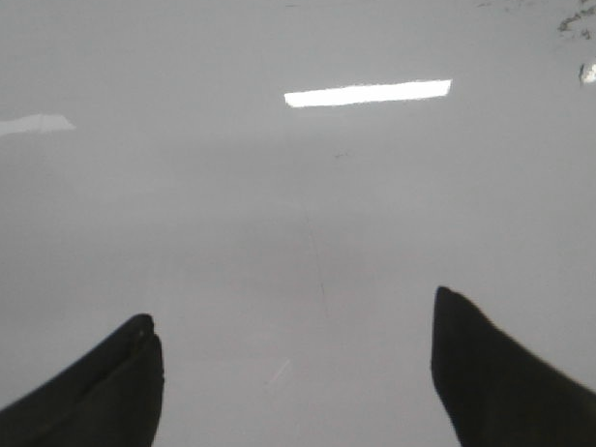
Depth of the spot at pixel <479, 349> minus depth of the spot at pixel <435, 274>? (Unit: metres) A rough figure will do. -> -0.25 metres
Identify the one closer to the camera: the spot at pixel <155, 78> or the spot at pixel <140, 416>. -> the spot at pixel <140, 416>
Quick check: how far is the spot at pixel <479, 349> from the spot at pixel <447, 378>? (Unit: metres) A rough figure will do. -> 0.02 metres
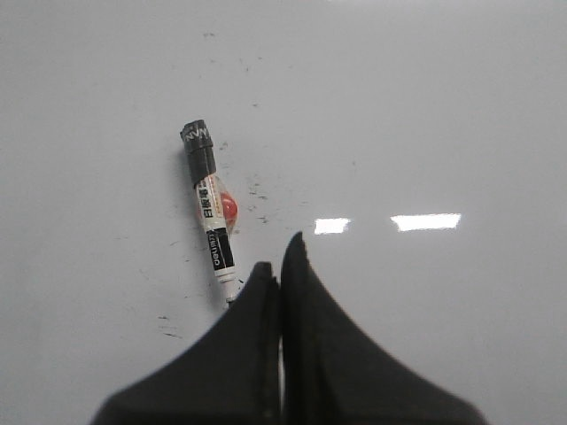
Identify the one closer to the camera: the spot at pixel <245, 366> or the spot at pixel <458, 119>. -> the spot at pixel <245, 366>
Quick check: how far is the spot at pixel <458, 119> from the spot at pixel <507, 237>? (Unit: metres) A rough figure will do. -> 0.10 metres
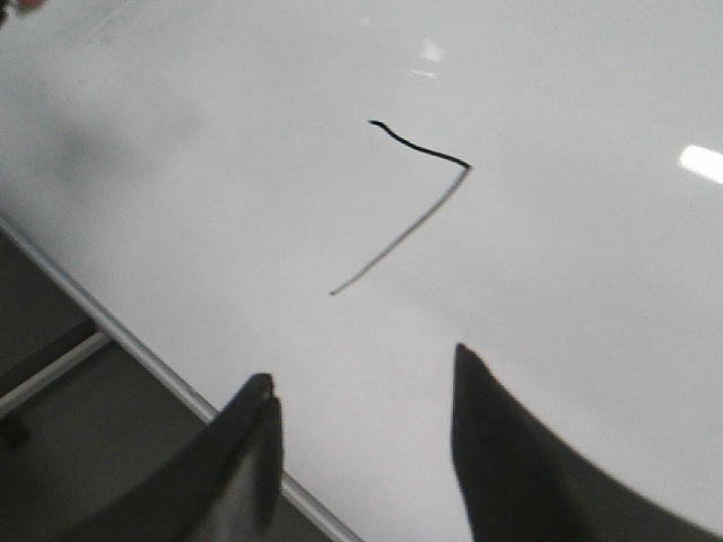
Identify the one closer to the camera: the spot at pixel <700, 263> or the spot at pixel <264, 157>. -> the spot at pixel <700, 263>
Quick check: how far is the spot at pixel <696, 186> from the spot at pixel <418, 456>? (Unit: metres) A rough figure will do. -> 0.23 metres
